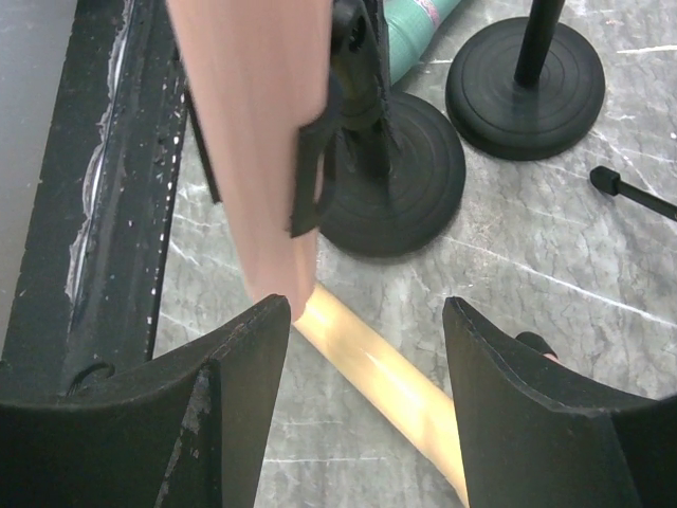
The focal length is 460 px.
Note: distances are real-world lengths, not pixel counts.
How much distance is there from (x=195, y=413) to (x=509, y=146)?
281mm

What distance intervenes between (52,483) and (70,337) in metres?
0.341

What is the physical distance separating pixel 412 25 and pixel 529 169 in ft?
0.433

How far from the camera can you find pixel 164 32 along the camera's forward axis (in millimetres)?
406

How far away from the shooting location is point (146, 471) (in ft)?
0.216

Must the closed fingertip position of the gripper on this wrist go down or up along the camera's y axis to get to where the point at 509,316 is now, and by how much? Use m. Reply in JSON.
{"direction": "down", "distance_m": 0.023}

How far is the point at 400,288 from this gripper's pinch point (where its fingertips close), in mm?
163

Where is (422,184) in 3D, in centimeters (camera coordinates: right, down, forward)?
(5.6, -4.6, 30.2)

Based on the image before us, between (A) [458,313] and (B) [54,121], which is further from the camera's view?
(B) [54,121]

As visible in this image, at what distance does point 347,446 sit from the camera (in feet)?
0.956

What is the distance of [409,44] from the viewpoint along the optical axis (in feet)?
1.059

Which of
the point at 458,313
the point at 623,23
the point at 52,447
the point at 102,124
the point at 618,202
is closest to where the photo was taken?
the point at 52,447

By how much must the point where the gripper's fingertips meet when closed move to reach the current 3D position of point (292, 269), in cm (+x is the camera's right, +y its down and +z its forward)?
(-2.4, -1.2, 2.0)

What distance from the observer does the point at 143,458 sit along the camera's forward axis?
0.065 meters

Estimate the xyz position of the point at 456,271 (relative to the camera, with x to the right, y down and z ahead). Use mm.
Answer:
(79, 12, 302)

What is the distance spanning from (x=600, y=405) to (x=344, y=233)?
0.833ft

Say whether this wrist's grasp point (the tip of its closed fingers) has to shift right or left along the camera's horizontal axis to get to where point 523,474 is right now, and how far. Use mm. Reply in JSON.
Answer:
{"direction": "right", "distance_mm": 20}

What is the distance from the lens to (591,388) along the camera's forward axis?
7.3 centimetres

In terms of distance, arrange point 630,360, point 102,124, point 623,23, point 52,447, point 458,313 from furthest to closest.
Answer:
point 102,124 → point 623,23 → point 630,360 → point 458,313 → point 52,447

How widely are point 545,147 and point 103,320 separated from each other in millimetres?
337

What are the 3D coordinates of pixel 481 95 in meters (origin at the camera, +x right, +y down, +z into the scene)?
(0.100, -0.110, 0.312)

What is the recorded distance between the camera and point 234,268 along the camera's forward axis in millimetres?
340

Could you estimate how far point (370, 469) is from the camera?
28.5cm

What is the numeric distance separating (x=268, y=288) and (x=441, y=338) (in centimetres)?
15.3

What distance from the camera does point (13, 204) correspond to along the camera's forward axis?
0.391m

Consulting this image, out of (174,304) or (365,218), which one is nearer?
(365,218)

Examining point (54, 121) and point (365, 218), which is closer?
point (365, 218)
